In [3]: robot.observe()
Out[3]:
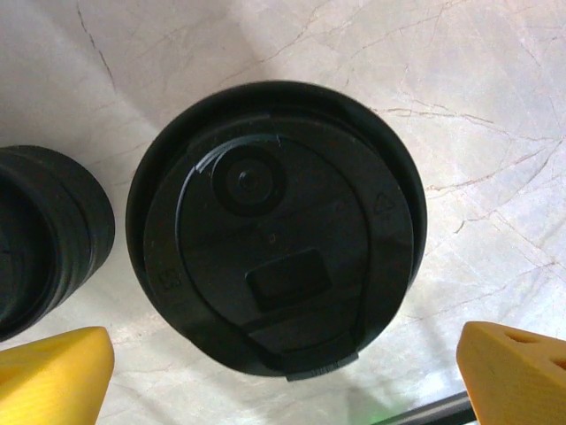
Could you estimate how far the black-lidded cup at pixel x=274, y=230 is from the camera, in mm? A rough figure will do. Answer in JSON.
{"value_mm": 91}
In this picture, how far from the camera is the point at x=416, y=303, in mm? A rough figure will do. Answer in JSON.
{"value_mm": 238}
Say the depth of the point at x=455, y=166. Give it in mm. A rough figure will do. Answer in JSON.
{"value_mm": 211}
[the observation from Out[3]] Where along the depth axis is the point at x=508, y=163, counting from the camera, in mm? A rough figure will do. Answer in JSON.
{"value_mm": 212}
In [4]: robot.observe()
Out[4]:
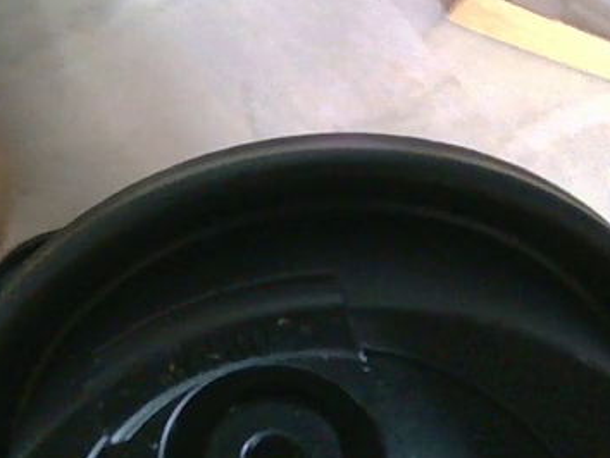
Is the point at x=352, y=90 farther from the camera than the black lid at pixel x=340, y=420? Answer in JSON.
{"value": true}
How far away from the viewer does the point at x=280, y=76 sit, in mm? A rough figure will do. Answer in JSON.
{"value_mm": 306}
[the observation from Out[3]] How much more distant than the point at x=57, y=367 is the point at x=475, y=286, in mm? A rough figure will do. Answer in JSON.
{"value_mm": 164}
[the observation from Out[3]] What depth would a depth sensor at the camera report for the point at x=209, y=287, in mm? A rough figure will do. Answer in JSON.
{"value_mm": 95}
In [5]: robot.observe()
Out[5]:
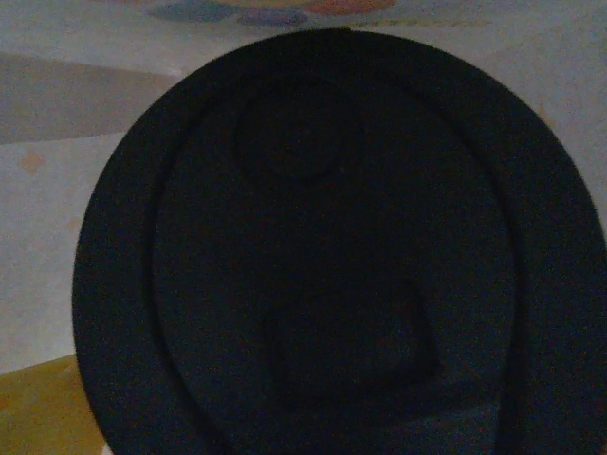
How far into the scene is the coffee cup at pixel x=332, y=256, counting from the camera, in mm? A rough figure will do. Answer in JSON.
{"value_mm": 72}
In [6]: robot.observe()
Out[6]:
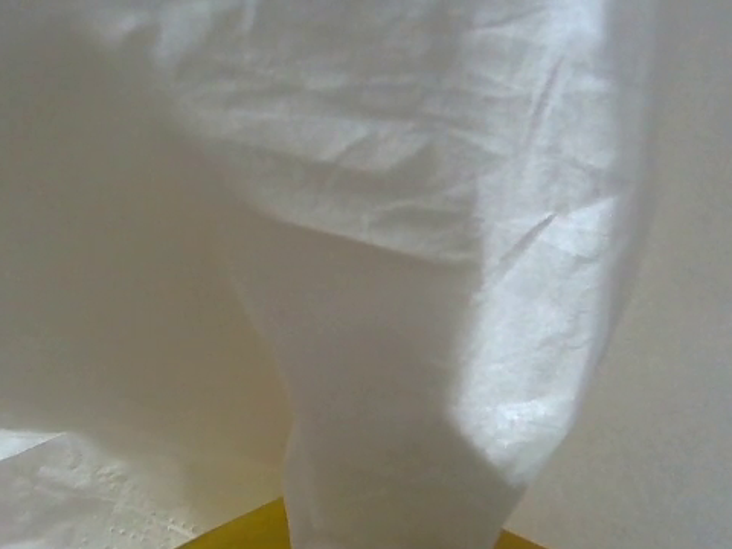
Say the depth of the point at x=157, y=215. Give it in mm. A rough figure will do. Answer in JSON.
{"value_mm": 182}
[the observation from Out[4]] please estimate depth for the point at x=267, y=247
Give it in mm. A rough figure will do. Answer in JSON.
{"value_mm": 65}
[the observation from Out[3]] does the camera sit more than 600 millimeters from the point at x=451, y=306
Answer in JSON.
{"value": false}
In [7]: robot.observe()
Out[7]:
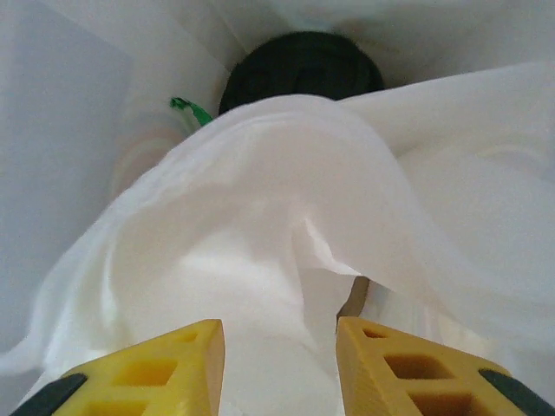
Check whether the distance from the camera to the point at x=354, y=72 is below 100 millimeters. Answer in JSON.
{"value": false}
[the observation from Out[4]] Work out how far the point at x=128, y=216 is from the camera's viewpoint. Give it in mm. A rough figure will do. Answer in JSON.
{"value_mm": 64}
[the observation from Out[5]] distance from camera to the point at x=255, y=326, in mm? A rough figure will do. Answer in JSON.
{"value_mm": 71}
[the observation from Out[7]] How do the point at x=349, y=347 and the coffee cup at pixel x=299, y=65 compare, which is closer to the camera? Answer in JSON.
{"value": "point at x=349, y=347"}
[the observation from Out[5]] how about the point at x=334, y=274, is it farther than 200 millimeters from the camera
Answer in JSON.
{"value": false}
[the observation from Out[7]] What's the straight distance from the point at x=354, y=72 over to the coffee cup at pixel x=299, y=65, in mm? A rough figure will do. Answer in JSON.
{"value_mm": 28}
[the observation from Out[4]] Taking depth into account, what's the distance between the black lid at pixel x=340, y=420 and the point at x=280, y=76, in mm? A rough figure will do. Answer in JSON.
{"value_mm": 258}
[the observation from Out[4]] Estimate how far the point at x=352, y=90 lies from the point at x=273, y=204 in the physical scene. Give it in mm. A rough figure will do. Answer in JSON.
{"value_mm": 248}
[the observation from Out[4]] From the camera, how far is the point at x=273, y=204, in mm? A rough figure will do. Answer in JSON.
{"value_mm": 66}
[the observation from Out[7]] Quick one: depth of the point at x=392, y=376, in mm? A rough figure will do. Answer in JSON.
{"value_mm": 57}
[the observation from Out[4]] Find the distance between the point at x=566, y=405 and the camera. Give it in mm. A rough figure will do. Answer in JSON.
{"value_mm": 60}
